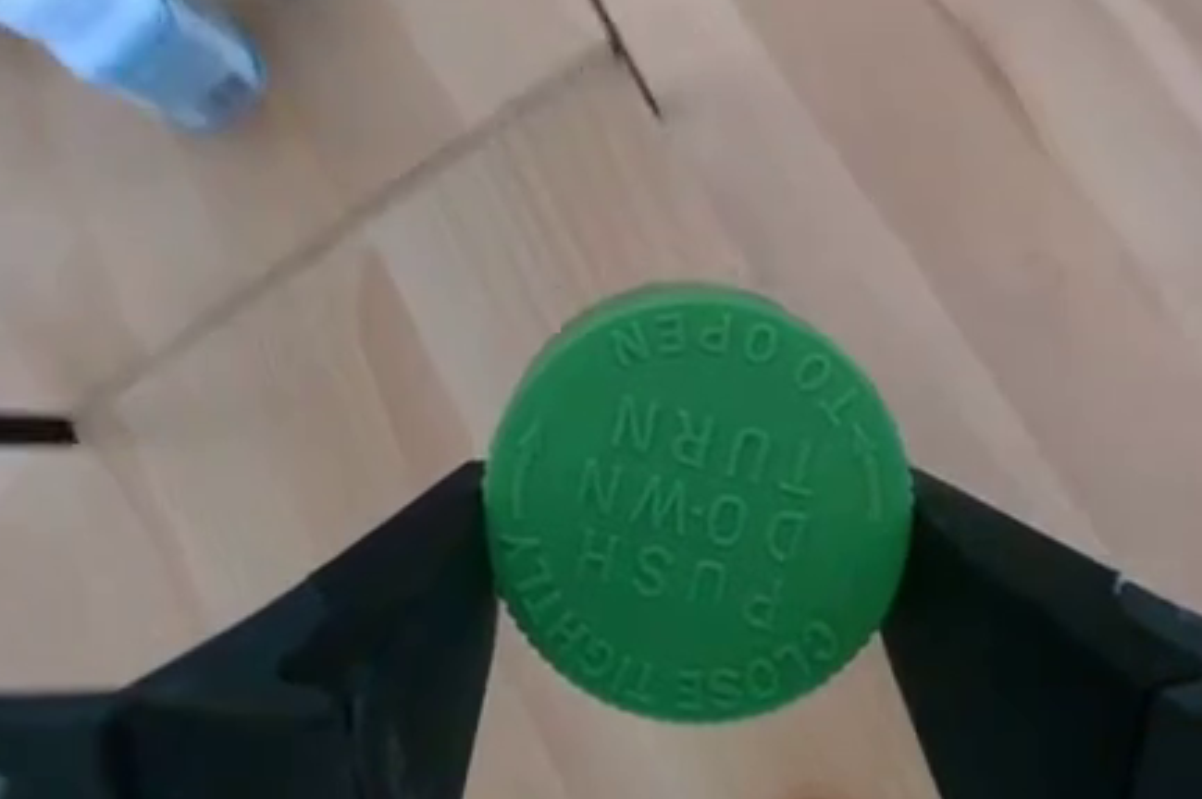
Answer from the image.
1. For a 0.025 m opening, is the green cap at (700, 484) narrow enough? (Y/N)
N.
